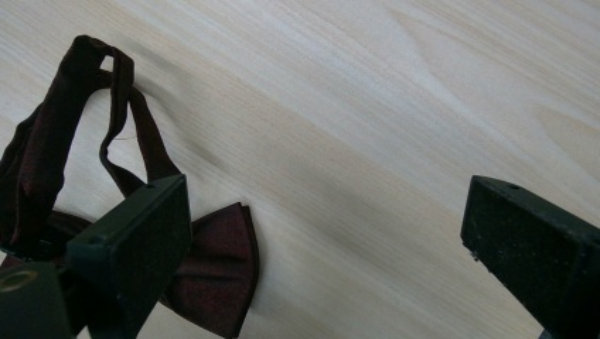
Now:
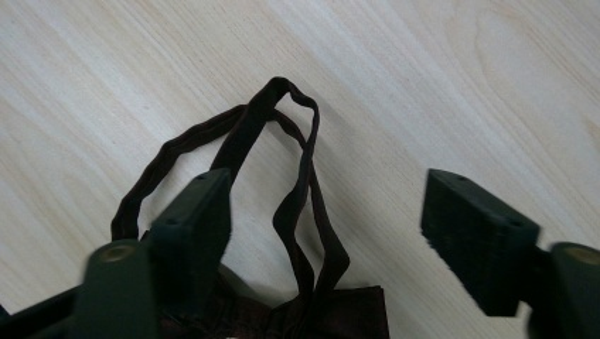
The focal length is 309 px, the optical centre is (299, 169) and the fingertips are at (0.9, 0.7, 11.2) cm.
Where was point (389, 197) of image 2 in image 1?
[237, 124]
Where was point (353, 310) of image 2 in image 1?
[217, 226]
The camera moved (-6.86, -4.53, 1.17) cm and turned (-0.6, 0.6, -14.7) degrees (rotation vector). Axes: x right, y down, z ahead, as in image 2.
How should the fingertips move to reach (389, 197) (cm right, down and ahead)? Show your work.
In image 1: (237, 124)
Lens distortion: small
Corrected for the turn = (237, 124) rotated by (0.6, -0.6, 14.7) degrees = (247, 106)
Disparity in x = 247 − 389 = -142 px
Pixels from centre = 247 − 299 = -52 px
Depth = (focal length × move right − pixels from centre × move ahead) ÷ disparity = (309 × (-6.86) − (-52) × 1.17) ÷ (-142) = (-2119.74 − (-60.84)) ÷ (-142) = -2058.9 ÷ (-142) = 14.5 cm
Right of the camera = (x − centre x) × depth ÷ focal length = (389 − 299) × 14.5 ÷ 309 = 4.2 cm
Down from the camera = (y − centre y) × depth ÷ focal length = (197 − 169) × 14.5 ÷ 309 = 1.3 cm
Offset = (right, down, depth) − fingertips = (4.2, 1.3, 14.5) − (0.9, 0.7, 11.2) = (3.3, 0.6, 3.3) cm
Between the fingers? no
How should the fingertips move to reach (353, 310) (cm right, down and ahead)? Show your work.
In image 1: (217, 226)
Lens distortion: small
Corrected for the turn = (217, 226) rotated by (0.6, -0.6, 14.7) degrees = (202, 200)
Disparity in x = 202 − 353 = -151 px
Pixels from centre = 202 − 299 = -97 px
Depth = (focal length × move right − pixels from centre × move ahead) ÷ disparity = (309 × (-6.86) − (-97) × 1.17) ÷ (-151) = (-2119.74 − (-113.49)) ÷ (-151) = -2006.25 ÷ (-151) = 13.3 cm
Right of the camera = (x − centre x) × depth ÷ focal length = (353 − 299) × 13.3 ÷ 309 = 2.3 cm
Down from the camera = (y − centre y) × depth ÷ focal length = (310 − 169) × 13.3 ÷ 309 = 6.1 cm
Offset = (right, down, depth) − fingertips = (2.3, 6.1, 13.3) − (0.9, 0.7, 11.2) = (1.4, 5.4, 2.1) cm
Between the fingers? no
